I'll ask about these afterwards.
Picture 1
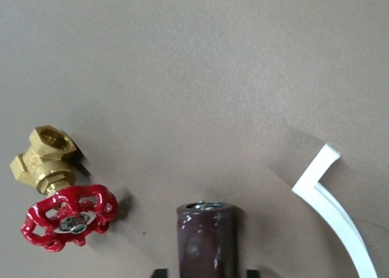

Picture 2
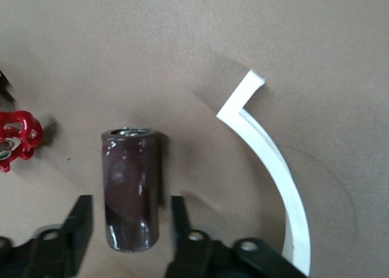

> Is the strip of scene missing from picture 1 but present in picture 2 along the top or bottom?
Bottom.
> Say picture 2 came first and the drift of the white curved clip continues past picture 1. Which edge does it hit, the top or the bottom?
The bottom.
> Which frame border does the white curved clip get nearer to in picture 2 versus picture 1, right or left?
Left.
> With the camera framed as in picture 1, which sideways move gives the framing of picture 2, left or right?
Right.
